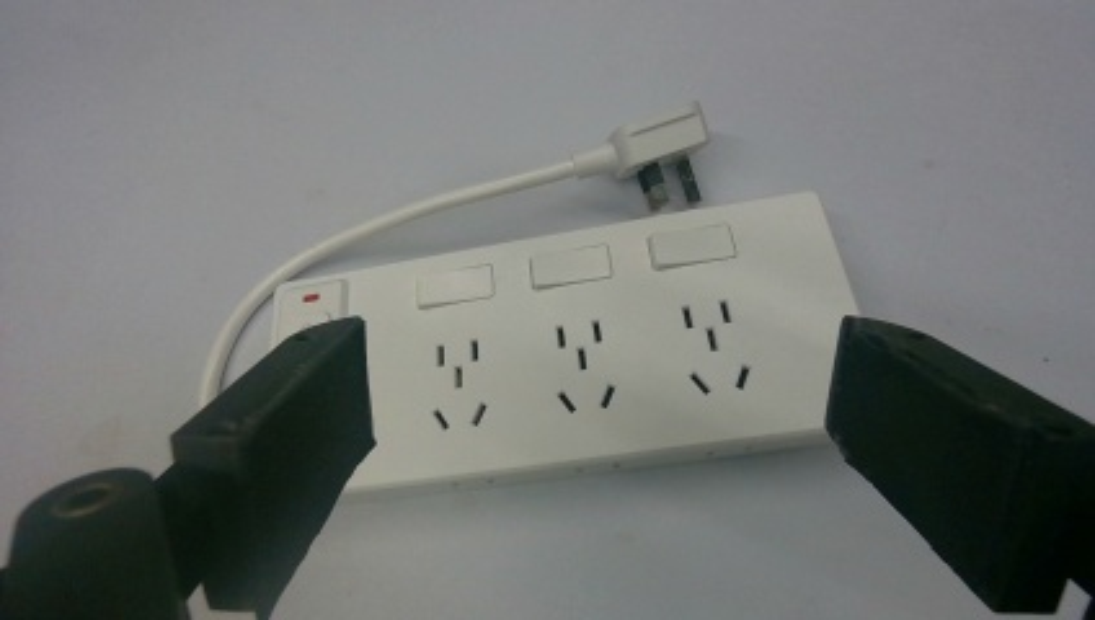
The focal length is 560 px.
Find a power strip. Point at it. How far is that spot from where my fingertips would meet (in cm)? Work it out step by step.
Where the fingertips would meet: at (590, 342), depth ≈ 11.2 cm
Power strip: at (621, 344), depth ≈ 19.1 cm
Forward = object depth - fingertip depth = 19.1 - 11.2 = 7.9 cm
Right of the fingertips ≈ 1.7 cm
Down from the fingertips ≈ 0.6 cm
Straight-line distance = sqrt(forward^2 + right^2 + down^2) = sqrt(7.9^2 + 1.7^2 + 0.6^2) = 8.1 cm
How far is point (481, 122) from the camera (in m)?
0.274
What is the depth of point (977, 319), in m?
0.196
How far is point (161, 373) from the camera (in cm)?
25.3
